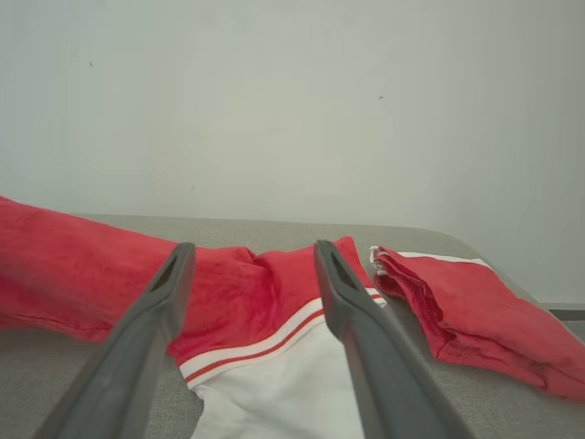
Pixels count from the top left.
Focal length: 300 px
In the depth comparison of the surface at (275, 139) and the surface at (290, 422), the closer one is the surface at (290, 422).
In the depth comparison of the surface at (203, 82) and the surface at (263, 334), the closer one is the surface at (263, 334).
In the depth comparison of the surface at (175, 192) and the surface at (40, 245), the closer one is the surface at (40, 245).
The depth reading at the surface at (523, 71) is 59.9cm.
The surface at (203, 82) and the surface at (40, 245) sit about 48.9cm from each other.
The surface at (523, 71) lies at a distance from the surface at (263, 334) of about 69.9cm.
